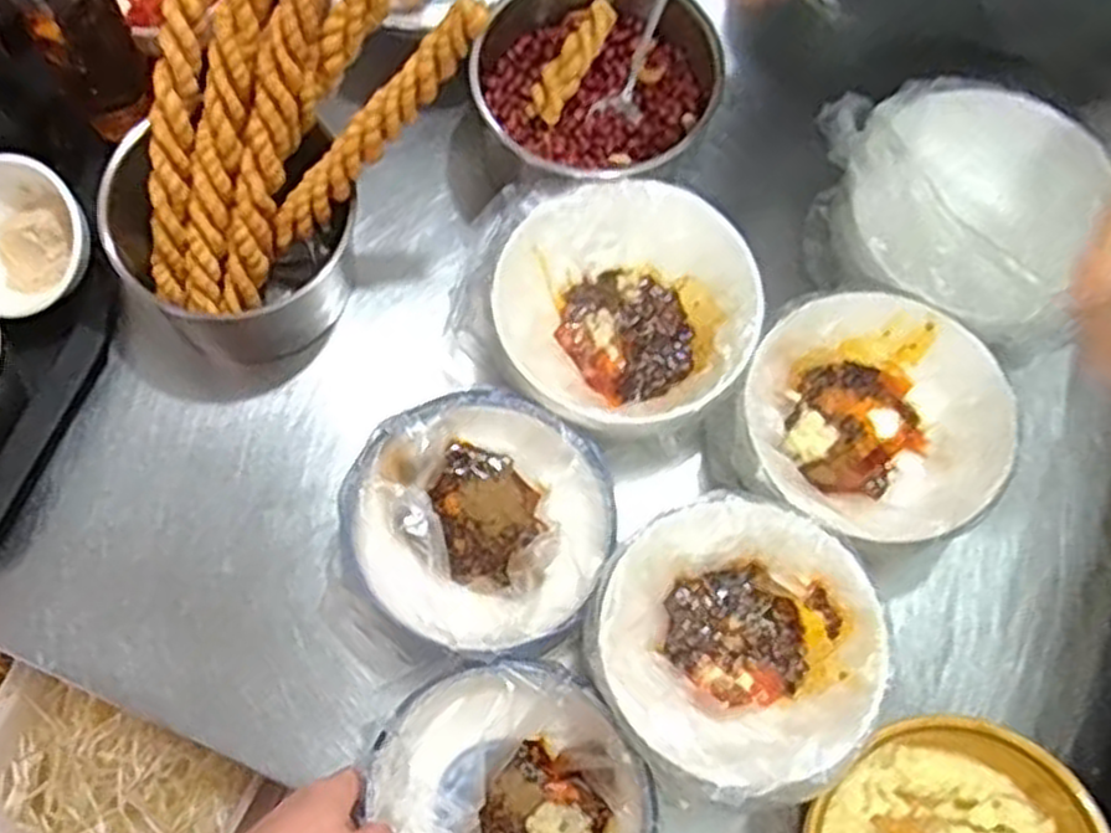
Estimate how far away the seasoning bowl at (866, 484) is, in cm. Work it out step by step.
Edge pixels: (752, 355), (1008, 483)
Real span ~ 19.3 cm
Span in pixels = sqrt((1008 - 752)**2 + (483 - 355)**2) = 286 px
Focal length ~ 940 px
Depth = focal length * real span / span in pixels = 940 * 19.3 / 286 = 63.4 cm
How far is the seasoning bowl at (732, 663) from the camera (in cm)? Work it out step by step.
Edge pixels: (736, 494), (738, 807)
Real span ~ 19.9 cm
Span in pixels = sqrt((738 - 736)**2 + (807 - 494)**2) = 313 px
Depth = focal length * real span / span in pixels = 940 * 19.9 / 313 = 59.8 cm
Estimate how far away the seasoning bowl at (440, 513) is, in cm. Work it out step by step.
Edge pixels: (339, 524), (616, 524)
Real span ~ 18.6 cm
Span in pixels = 616 - 339 = 277 px
Depth = focal length * real span / span in pixels = 940 * 18.6 / 277 = 63.1 cm
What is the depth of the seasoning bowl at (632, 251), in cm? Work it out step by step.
Edge pixels: (489, 309), (764, 309)
Real span ~ 19.1 cm
Span in pixels = 764 - 489 = 275 px
Depth = focal length * real span / span in pixels = 940 * 19.1 / 275 = 65.3 cm
